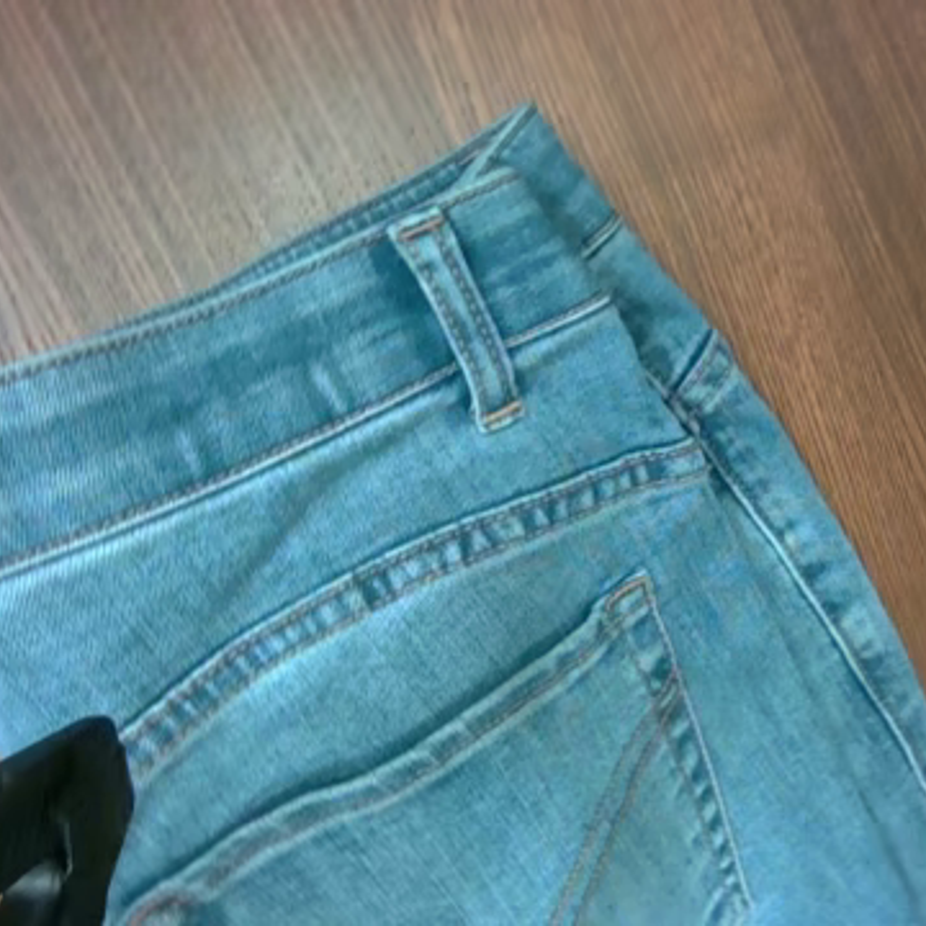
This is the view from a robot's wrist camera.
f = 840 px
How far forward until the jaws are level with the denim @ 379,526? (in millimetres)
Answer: Roughly 114 mm.
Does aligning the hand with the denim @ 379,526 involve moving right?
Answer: No.
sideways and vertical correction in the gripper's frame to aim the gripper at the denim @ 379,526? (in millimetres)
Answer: Left by 40 mm; down by 36 mm.
